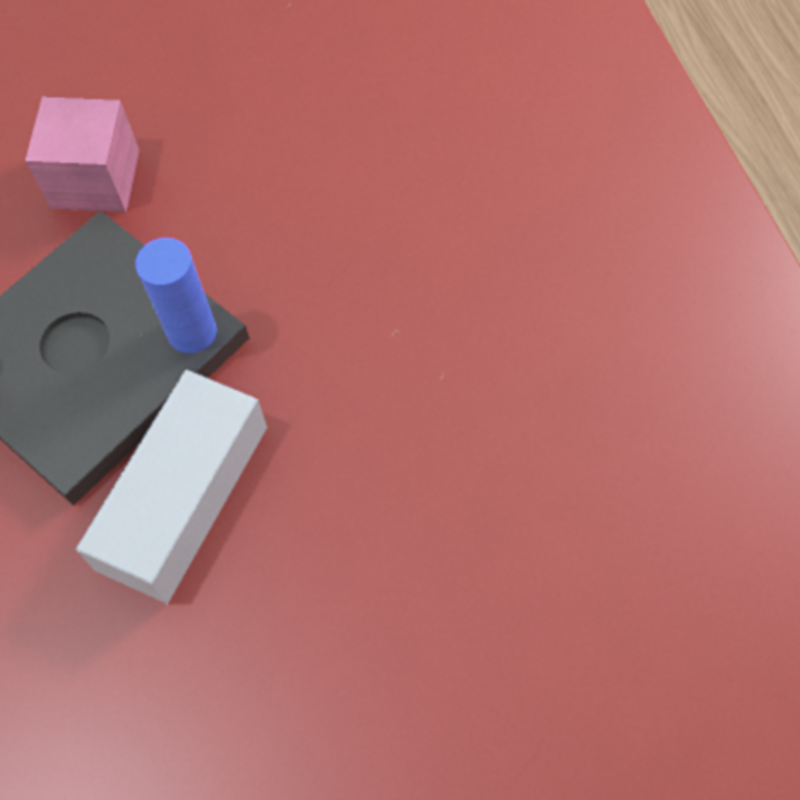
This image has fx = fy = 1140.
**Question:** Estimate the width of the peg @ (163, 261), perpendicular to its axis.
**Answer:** 26 mm.

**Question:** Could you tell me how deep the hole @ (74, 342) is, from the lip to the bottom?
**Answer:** 6 mm.

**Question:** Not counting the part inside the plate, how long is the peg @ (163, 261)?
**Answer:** 67 mm.

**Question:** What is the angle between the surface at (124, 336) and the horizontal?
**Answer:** 0 deg.

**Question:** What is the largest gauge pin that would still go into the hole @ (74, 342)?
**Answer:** 37 mm.

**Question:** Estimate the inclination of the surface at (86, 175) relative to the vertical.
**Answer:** 0 deg.

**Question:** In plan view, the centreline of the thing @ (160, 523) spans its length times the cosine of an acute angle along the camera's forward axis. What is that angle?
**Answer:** 29 deg.

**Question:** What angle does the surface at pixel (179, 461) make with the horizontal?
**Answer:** 0 deg.

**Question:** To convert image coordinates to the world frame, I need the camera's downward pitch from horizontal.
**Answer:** 64 deg.

